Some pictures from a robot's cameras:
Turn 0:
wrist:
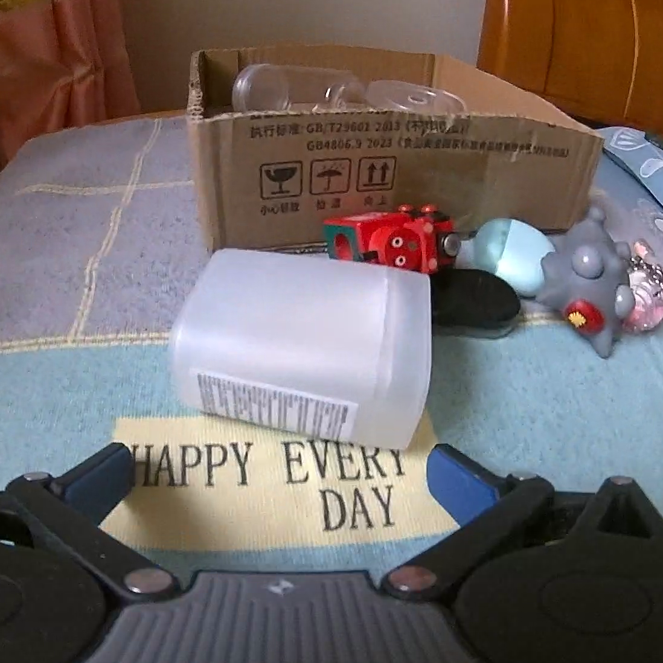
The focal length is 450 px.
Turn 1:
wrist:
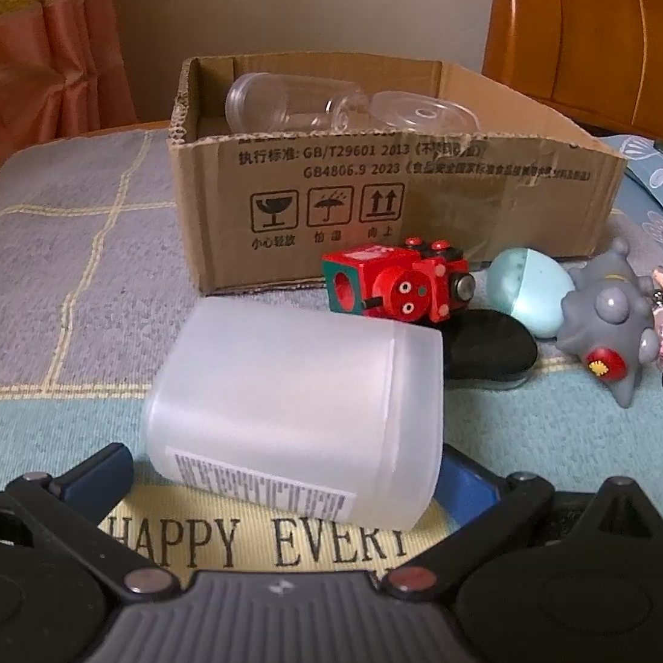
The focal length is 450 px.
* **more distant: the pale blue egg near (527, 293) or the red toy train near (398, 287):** the pale blue egg
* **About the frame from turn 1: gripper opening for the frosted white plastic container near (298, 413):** 3.2 in
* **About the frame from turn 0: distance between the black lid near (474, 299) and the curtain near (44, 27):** 24.5 in
